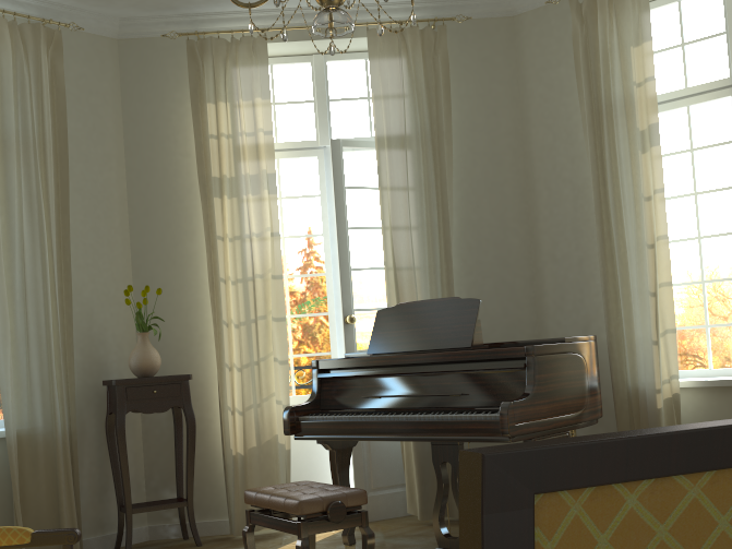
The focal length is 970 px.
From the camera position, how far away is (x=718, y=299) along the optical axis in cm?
625

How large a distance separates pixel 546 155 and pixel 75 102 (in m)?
3.23

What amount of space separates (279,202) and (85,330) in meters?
1.68

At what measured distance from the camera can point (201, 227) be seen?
6766 millimetres

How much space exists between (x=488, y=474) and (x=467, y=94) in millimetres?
6304

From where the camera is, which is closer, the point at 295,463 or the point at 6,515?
the point at 6,515

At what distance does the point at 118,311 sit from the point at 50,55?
67.9 inches

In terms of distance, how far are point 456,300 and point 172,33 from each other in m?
3.14

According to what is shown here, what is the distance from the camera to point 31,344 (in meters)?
5.93

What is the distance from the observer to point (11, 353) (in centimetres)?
590

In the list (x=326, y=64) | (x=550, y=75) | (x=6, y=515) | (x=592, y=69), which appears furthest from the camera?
(x=326, y=64)

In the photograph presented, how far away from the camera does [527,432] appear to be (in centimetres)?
441

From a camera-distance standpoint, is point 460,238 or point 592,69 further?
point 460,238

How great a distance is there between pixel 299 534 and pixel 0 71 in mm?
3565

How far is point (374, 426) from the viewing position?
4.92 m

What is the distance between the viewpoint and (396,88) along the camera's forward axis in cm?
673

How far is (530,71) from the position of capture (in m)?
6.87

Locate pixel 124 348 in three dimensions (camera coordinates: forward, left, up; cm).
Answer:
(661, 165, -51)

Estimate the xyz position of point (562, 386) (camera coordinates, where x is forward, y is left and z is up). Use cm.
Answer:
(467, -95, -54)

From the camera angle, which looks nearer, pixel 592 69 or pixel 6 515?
pixel 6 515

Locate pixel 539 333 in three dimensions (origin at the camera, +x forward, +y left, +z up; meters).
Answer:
(6.79, -1.22, -0.42)

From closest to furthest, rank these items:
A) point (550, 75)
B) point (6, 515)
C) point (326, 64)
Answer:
point (6, 515) < point (550, 75) < point (326, 64)

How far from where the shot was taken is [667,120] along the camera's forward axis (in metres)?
6.51
